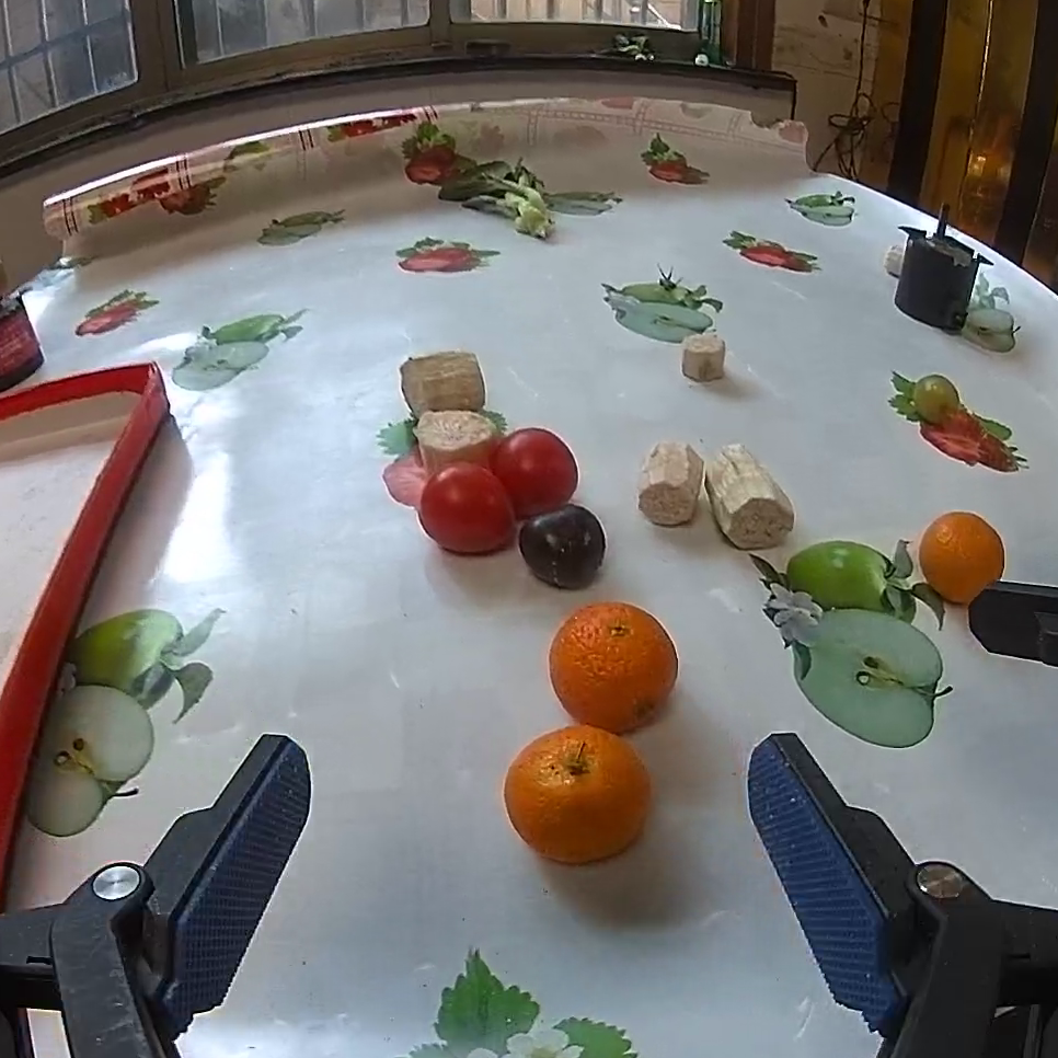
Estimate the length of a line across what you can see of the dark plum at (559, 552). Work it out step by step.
Actual size ≈ 2.8 cm
Edge pixels: (527, 565), (604, 535)
Size in pixels = √((604 − 527)² + (565 − 535)²) = 83 px
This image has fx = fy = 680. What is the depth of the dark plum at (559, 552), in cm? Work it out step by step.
Distance = focal length × actual size ÷ size in pixels = 680 × 2.8 ÷ 83 = 22.9 cm
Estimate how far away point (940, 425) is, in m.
0.313
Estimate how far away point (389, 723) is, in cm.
19.5
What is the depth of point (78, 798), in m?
0.170
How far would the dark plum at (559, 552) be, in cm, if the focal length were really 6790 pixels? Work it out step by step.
Distance = focal length × actual size ÷ size in pixels = 6790 × 2.8 ÷ 83 = 229.1 cm
